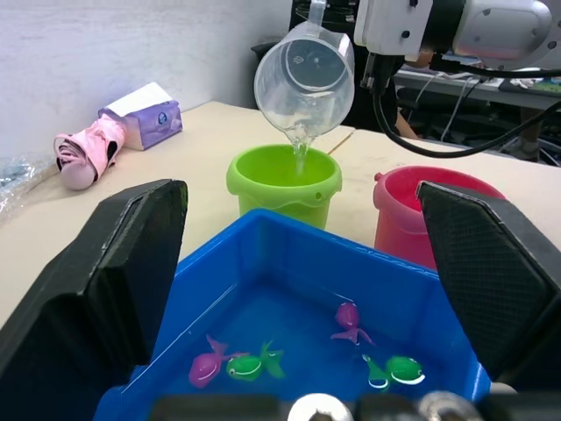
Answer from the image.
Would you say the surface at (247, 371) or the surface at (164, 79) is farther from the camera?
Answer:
the surface at (164, 79)
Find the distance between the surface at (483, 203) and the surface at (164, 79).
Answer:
approx. 81.2 cm
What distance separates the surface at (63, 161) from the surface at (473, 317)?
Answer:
approx. 54.3 cm
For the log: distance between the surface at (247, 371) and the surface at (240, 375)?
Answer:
approx. 0.5 cm
